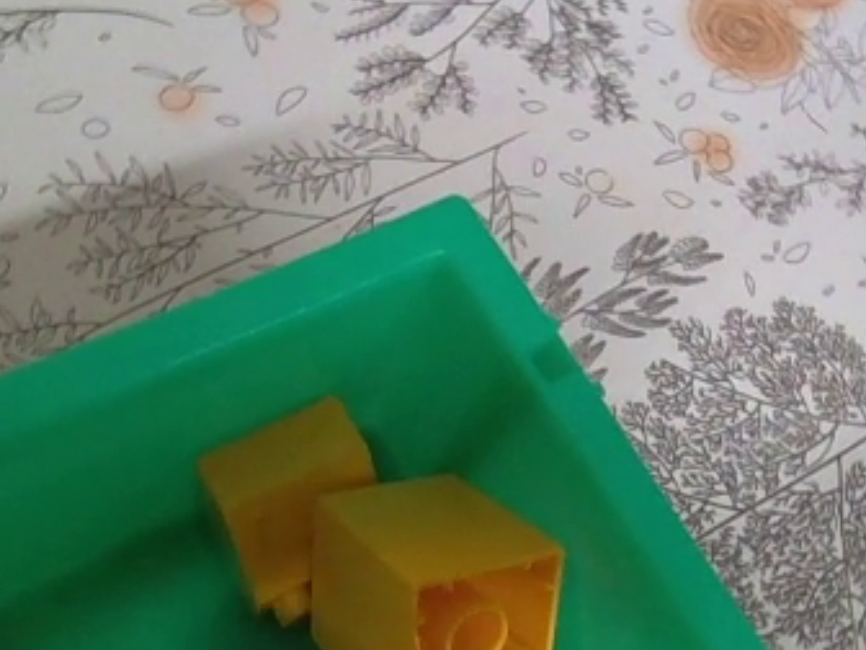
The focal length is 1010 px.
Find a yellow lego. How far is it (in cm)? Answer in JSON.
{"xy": [434, 584], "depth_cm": 16.7}
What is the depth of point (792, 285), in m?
0.288
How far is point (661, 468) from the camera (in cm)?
25.5
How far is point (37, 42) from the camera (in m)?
0.257
